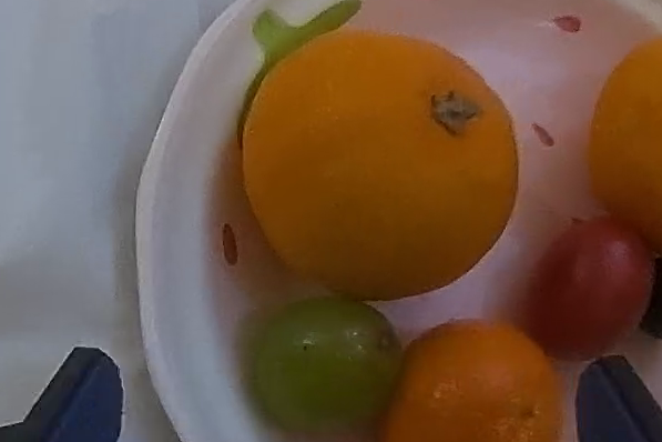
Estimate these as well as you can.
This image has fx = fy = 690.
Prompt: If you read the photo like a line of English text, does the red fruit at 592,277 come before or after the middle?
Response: After.

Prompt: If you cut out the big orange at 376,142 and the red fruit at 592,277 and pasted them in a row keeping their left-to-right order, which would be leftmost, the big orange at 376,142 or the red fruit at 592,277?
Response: The big orange.

